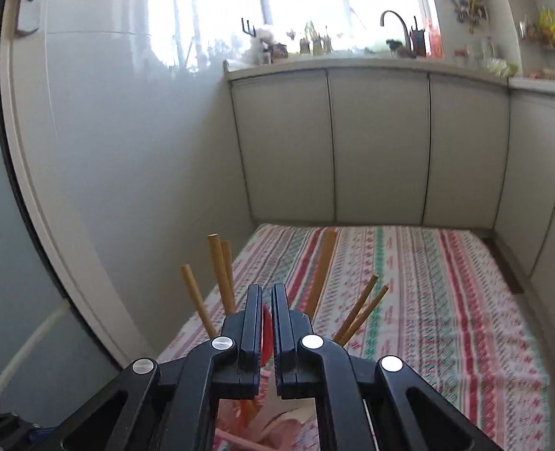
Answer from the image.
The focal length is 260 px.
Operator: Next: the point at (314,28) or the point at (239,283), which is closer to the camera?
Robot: The point at (239,283)
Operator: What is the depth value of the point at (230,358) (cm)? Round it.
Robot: Around 7 centimeters
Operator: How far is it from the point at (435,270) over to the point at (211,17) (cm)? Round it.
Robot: Around 111 centimeters
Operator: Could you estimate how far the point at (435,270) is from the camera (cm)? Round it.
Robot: Around 44 centimeters
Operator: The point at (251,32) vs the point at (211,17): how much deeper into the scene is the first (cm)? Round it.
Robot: Around 36 centimeters
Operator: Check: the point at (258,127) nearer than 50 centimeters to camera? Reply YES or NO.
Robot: NO
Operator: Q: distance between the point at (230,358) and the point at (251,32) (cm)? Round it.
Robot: Around 150 centimeters
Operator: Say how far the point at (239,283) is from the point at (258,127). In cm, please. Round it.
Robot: Around 73 centimeters
